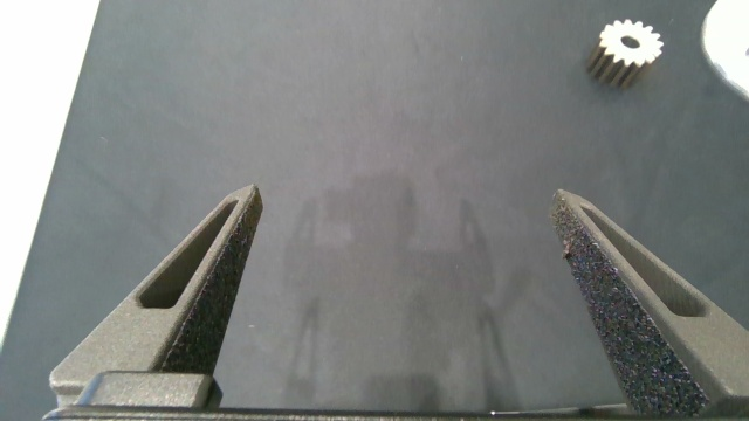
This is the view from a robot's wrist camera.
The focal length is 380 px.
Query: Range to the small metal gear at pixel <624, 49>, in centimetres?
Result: The small metal gear at pixel <624, 49> sits about 26.9 centimeters away.
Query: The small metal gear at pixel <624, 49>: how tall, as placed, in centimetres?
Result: It stands 2.6 centimeters high.
